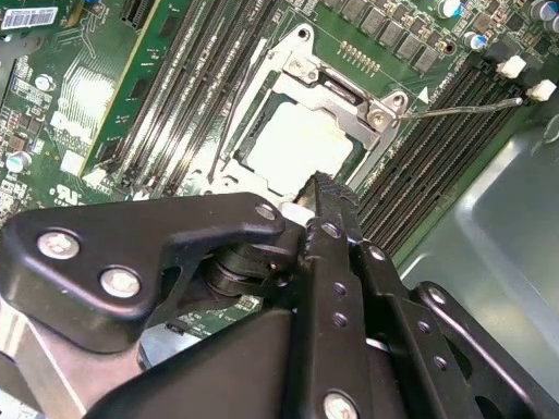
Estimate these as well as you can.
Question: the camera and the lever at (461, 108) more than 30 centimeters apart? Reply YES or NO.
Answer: NO

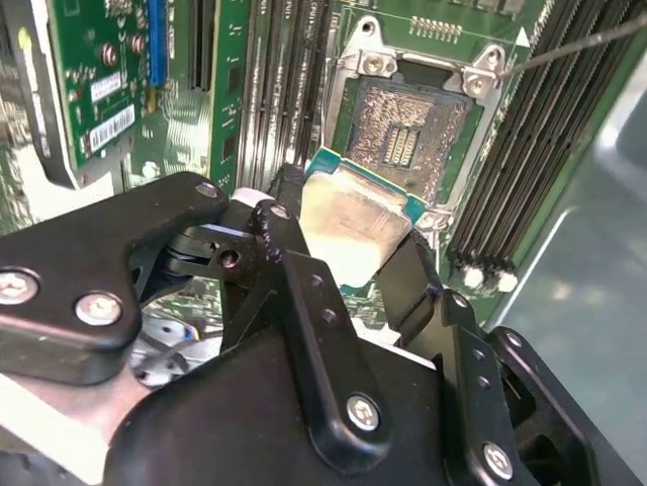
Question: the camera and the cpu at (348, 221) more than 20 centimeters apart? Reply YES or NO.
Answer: NO

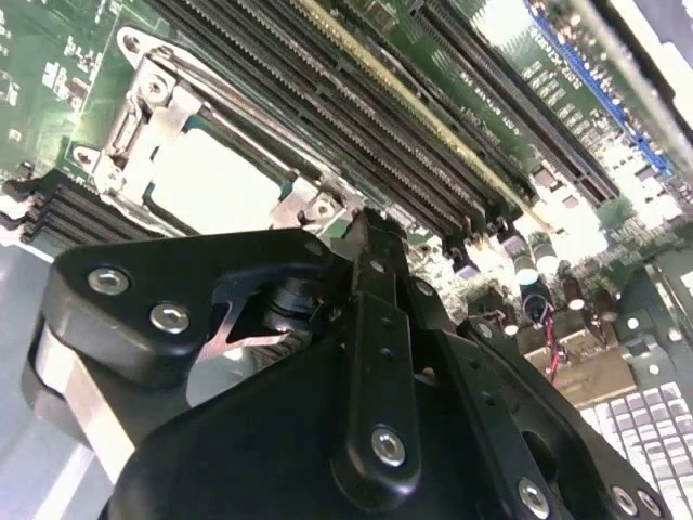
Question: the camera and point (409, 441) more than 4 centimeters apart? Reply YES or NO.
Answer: YES

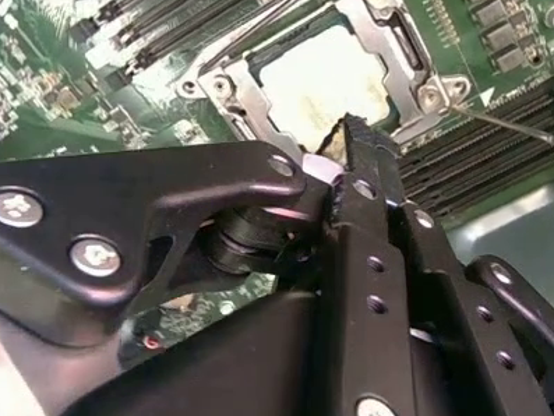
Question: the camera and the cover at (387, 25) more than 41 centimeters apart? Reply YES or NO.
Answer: NO

